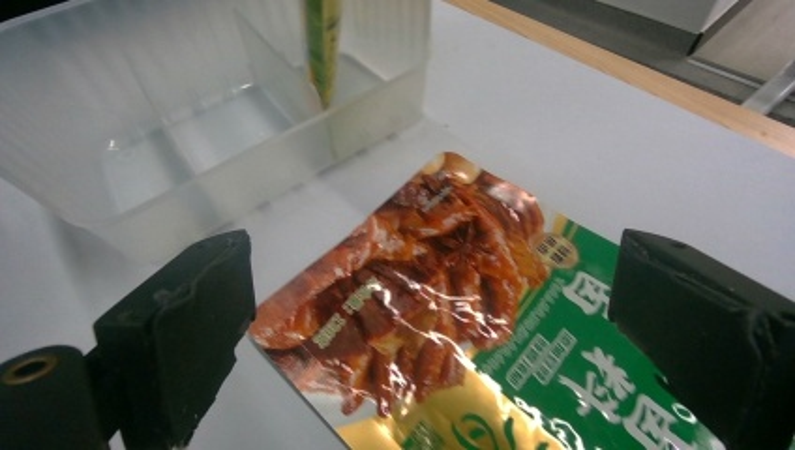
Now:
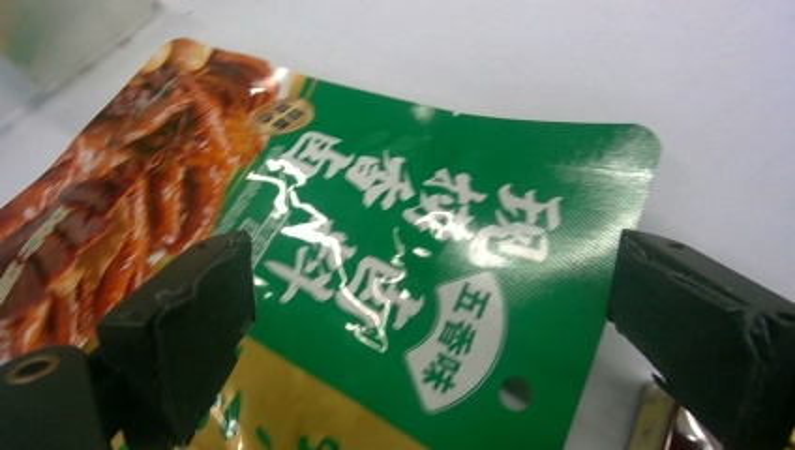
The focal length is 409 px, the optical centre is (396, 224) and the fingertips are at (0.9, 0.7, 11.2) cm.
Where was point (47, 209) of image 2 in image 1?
[356, 273]
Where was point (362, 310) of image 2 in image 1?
[646, 440]
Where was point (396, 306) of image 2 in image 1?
[671, 445]
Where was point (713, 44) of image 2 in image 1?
out of view
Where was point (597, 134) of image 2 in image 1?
out of view
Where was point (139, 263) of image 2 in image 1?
[451, 346]
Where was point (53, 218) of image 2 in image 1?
[368, 285]
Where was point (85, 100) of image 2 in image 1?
[363, 180]
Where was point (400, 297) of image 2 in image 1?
[674, 437]
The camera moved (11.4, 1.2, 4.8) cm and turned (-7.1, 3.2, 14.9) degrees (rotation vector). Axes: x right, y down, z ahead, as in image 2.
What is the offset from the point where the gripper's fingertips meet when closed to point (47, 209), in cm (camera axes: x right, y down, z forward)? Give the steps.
In image 1: (356, 273)
Lens distortion: small
Without the rotation = (356, 273) rotated by (7.1, -3.2, -14.9) degrees = (341, 234)
Shift in x = 341 − 47 = 294 px
Pixels from centre = 341 − 396 = -55 px
Depth = (focal length × move right − pixels from centre × move ahead) / shift = (409 × 11.4 − (-55) × 4.8) / 294 = (4662.6 − (-264)) / 294 = 4926.6 / 294 = 16.8 cm
Right of the camera ≈ -14.5 cm
Down from the camera ≈ -0.6 cm
From the fingertips = (right, down, depth) − fingertips = (-14.5, -0.6, 16.8) − (0.9, 0.7, 11.2) = (-15.4, -1.3, 5.6) cm
Would closing now pinch that exact spot? no
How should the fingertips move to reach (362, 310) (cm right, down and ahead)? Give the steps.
In image 1: (646, 440)
Lens distortion: small
Without the rotation = (646, 440) rotated by (7.1, -3.2, -14.9) degrees = (642, 312)
Shift in x = 642 − 362 = 280 px
Pixels from centre = 642 − 396 = 246 px
Depth = (focal length × move right − pixels from centre × move ahead) / shift = (409 × 11.4 − 246 × 4.8) / 280 = (4662.6 − 1180.8) / 280 = 3481.8 / 280 = 12.4 cm
Right of the camera = (x − centre x) × depth / focal length = (362 − 396) × 12.4 / 409 = -1.0 cm
Down from the camera = (y − centre y) × depth / focal length = (310 − 224) × 12.4 / 409 = 2.6 cm
From the fingertips = (right, down, depth) − fingertips = (-1.0, 2.6, 12.4) − (0.9, 0.7, 11.2) = (-1.9, 1.9, 1.2) cm
Would closing now pinch that exact spot? no
